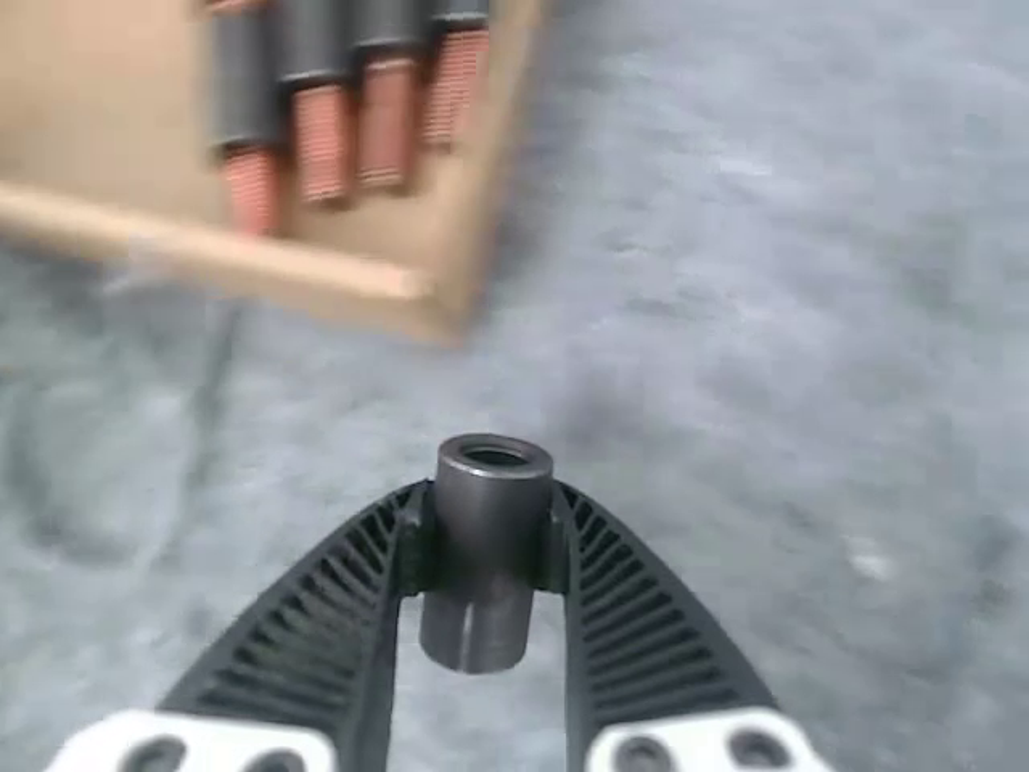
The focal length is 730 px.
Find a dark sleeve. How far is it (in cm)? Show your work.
Pixel: (491, 484)
Endpoints: (480, 672), (497, 435)
Apparent size = √((497 - 480)² + (672 - 435)²) = 238 px
True size ≈ 4.0 cm
Depth = focal length · true size / apparent size = 730 · 4.0 / 238 = 12.3 cm
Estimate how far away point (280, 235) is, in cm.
17.8
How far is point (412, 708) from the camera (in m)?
0.15
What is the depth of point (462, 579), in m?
0.12
